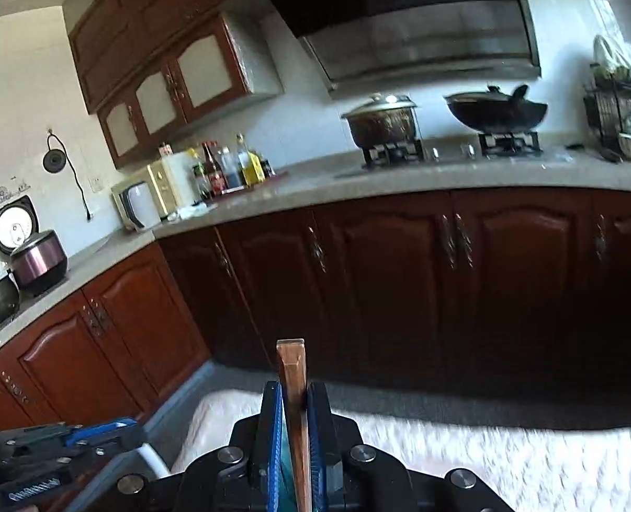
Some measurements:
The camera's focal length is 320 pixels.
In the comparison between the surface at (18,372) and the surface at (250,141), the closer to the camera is the surface at (18,372).
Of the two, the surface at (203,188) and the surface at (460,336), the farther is the surface at (203,188).
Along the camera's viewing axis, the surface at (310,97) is 1.34m out.
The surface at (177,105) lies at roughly 1.32m from the camera.
